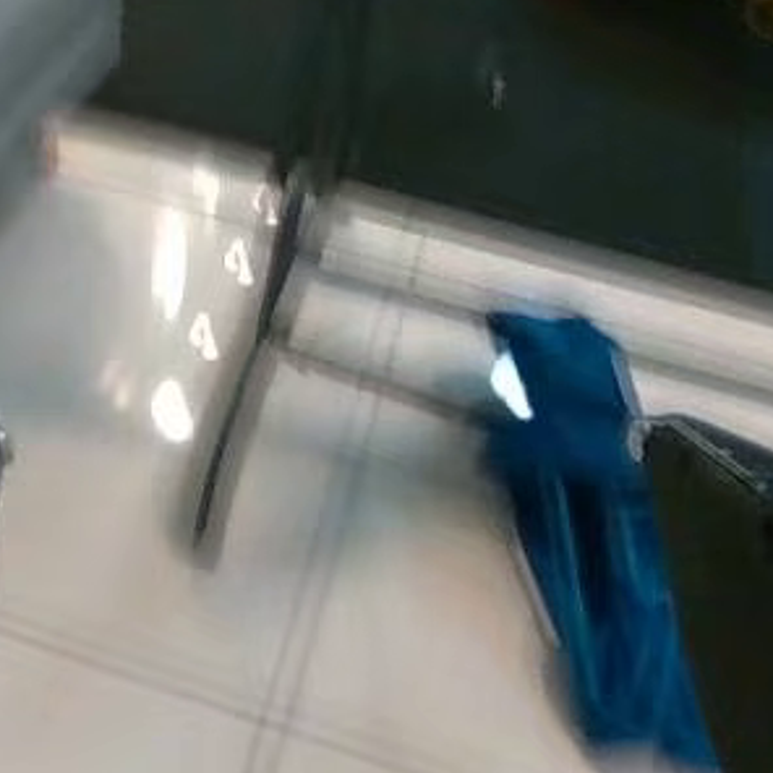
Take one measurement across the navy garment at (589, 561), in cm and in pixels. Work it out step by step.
Physical size ≈ 35.6 cm
Endpoints: (531, 316), (632, 743)
Size in pixels = √((632 − 531)² + (743 − 316)²) = 439 px
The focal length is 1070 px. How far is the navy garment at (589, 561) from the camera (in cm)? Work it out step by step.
Distance = focal length × physical size ÷ size in pixels = 1070 × 35.6 ÷ 439 = 86.8 cm
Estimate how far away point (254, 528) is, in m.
0.956
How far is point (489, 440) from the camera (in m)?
0.920
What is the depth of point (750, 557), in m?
0.087
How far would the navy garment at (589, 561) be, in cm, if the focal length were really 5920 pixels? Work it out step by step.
Distance = focal length × physical size ÷ size in pixels = 5920 × 35.6 ÷ 439 = 480.1 cm
